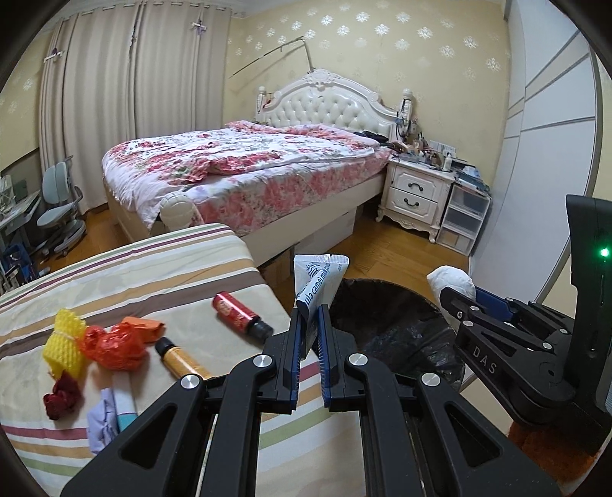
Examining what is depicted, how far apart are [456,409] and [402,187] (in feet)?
6.080

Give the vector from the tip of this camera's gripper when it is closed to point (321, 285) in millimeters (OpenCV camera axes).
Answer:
(7, -20, -3)

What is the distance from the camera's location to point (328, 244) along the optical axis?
58.51 inches

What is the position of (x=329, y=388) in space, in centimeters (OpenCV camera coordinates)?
(0.7, 4.4, 7.0)

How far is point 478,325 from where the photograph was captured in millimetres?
104

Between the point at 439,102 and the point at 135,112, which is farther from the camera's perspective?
the point at 135,112

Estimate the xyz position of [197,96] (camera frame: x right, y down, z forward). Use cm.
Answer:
(-144.7, -207.6, 225.7)

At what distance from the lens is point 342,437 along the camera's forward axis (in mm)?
144

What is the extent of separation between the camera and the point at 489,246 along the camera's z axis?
1032mm

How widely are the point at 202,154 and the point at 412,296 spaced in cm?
104.9

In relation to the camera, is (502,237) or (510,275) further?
(502,237)

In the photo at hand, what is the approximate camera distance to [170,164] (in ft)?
2.334

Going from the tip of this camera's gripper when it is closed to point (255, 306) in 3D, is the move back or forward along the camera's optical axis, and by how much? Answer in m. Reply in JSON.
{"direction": "forward", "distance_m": 0.125}

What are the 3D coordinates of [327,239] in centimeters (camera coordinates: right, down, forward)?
(11.6, -10.8, 144.5)

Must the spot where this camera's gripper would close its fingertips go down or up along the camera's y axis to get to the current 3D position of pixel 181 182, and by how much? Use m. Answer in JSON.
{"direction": "up", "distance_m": 0.256}

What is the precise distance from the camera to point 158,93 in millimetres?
1809

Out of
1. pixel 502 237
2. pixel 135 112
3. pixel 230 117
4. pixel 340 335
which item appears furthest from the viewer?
pixel 230 117

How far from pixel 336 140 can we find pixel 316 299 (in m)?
1.668

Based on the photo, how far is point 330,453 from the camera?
13.2 centimetres

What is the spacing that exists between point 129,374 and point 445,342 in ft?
1.400

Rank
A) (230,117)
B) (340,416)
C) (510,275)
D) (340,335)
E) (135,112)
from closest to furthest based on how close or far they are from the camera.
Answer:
(340,335), (340,416), (510,275), (135,112), (230,117)

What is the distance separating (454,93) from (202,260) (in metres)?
2.285

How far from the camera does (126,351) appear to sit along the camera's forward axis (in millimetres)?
145

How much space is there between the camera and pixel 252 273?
30.5 cm

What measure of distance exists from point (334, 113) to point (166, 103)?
2008 millimetres

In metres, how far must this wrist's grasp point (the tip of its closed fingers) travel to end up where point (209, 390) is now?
0.073

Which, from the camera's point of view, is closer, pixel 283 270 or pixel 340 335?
pixel 340 335
